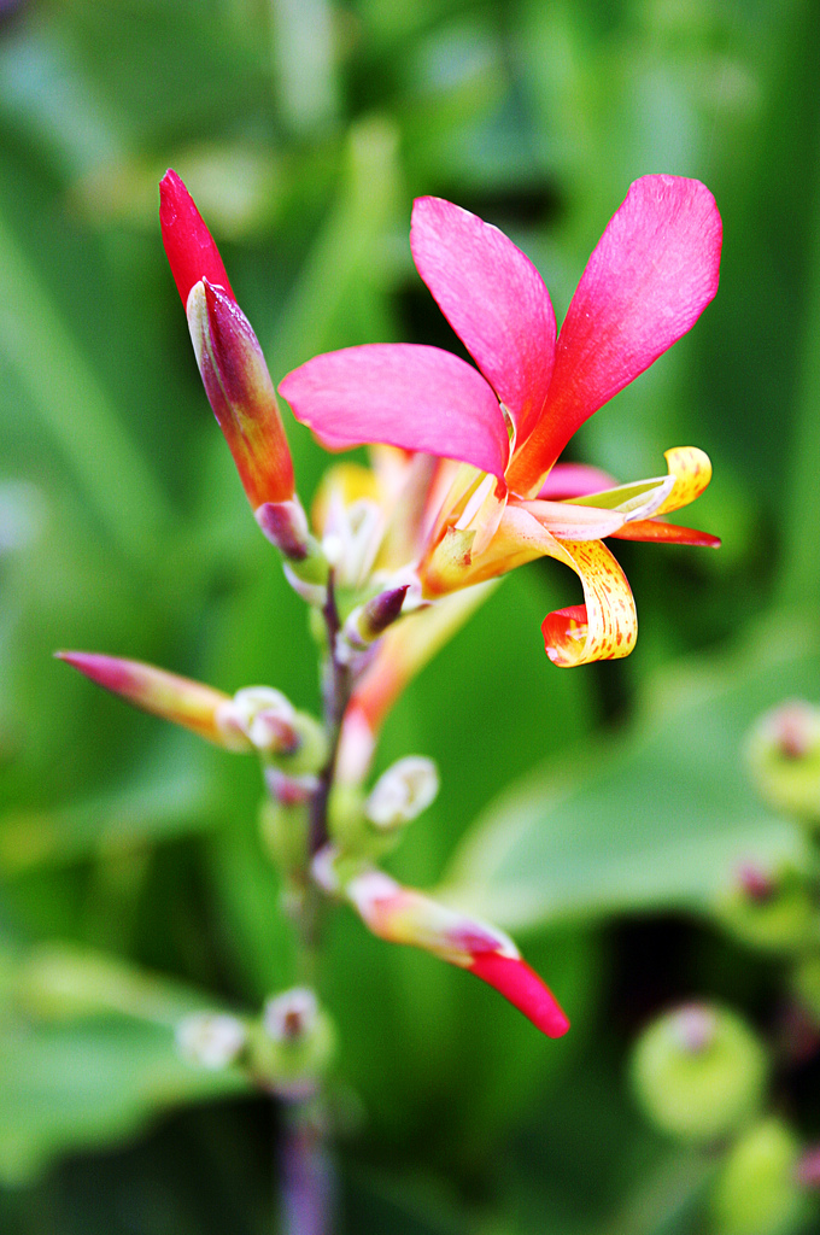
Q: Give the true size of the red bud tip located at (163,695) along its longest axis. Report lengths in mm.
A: about 30 millimeters
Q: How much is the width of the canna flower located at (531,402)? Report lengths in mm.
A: about 52 millimeters
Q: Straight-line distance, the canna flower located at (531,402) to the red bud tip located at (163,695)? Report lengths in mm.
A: about 69 millimeters
